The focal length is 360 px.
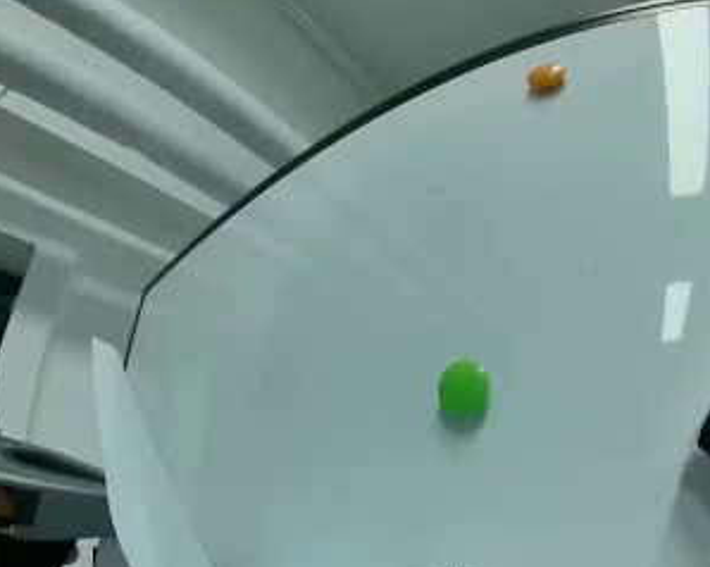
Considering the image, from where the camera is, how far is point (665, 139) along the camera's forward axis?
163 millimetres

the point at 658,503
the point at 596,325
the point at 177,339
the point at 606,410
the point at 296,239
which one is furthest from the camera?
the point at 177,339

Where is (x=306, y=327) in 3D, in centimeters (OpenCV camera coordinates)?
(-4.0, 3.5, 30.2)

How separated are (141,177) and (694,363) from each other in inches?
46.42

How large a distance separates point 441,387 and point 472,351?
0.027 metres

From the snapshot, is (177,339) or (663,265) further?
(177,339)

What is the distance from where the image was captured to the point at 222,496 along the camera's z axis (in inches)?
11.62

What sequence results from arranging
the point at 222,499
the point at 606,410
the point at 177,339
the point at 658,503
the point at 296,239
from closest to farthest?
the point at 658,503, the point at 606,410, the point at 222,499, the point at 296,239, the point at 177,339

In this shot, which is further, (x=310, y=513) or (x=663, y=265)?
(x=310, y=513)

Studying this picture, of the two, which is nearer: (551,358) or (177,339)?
(551,358)

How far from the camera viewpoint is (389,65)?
1.809 metres

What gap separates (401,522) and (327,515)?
61 mm

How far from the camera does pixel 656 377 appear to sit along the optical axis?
114mm

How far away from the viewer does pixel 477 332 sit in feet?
0.618

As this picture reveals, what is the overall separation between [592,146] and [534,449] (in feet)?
0.607

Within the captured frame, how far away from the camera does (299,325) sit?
0.310 metres

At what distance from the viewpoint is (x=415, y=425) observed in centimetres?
18.8

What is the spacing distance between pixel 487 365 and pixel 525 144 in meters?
0.158

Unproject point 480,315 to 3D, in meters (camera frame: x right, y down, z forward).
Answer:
(0.068, 0.016, 0.192)

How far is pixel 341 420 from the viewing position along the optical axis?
22.9 centimetres

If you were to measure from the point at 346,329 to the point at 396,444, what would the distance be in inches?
3.86

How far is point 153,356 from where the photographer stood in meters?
0.598

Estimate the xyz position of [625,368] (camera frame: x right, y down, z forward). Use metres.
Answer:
(0.117, 0.031, 0.125)
